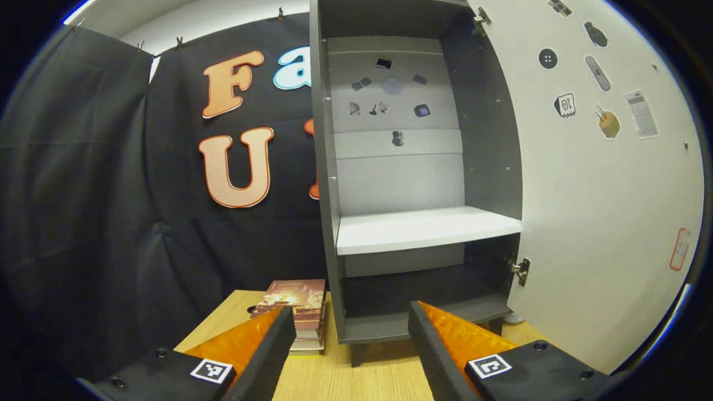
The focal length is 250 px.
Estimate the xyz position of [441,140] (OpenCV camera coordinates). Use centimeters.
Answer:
(24.0, -19.1, 63.1)

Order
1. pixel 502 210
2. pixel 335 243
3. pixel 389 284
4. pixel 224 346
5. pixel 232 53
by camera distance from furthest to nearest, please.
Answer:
pixel 232 53, pixel 389 284, pixel 502 210, pixel 335 243, pixel 224 346

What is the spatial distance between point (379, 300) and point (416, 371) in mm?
210

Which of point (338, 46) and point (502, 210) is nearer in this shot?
point (502, 210)

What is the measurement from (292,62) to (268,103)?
0.228 metres

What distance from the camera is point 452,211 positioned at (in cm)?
57.2

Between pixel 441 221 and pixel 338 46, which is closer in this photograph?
pixel 441 221

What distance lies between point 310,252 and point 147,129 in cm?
93.7

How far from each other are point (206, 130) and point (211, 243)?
1.730 feet

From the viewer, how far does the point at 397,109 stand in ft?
2.056

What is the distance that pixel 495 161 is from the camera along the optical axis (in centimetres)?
46.9

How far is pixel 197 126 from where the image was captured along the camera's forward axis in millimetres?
789

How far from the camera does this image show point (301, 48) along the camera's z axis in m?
0.788

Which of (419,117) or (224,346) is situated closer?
(224,346)

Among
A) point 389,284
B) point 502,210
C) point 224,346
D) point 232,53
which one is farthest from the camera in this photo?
point 232,53

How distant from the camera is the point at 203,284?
2.865ft

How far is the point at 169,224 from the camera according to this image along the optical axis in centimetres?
78.7

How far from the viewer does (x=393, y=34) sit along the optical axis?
1.888 feet

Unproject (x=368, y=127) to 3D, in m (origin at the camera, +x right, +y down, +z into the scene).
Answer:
(0.035, -0.228, 0.630)

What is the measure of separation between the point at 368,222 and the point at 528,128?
0.392 metres

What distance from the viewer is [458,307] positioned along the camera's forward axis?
0.416 metres

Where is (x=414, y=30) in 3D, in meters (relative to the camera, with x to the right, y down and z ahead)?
(0.185, -0.585, 0.544)

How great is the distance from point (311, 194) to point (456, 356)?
77.7 centimetres
